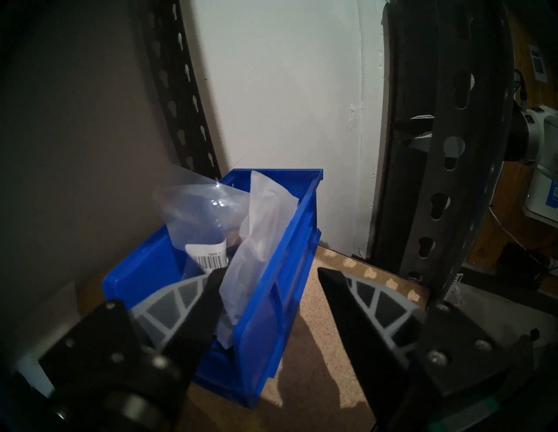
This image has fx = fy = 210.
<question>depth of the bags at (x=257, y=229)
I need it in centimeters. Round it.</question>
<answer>~12 cm</answer>
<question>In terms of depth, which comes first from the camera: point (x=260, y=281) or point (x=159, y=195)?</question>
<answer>point (x=260, y=281)</answer>
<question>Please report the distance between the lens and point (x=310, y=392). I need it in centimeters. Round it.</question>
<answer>~12 cm</answer>
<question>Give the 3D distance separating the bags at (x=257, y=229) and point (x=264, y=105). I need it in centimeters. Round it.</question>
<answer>~35 cm</answer>
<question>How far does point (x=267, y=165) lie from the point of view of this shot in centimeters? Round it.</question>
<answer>~45 cm</answer>
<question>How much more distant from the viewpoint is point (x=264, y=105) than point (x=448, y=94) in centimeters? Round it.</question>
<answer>~29 cm</answer>
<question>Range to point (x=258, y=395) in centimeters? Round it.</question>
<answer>~12 cm</answer>
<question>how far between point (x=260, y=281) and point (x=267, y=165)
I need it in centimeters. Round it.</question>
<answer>~37 cm</answer>
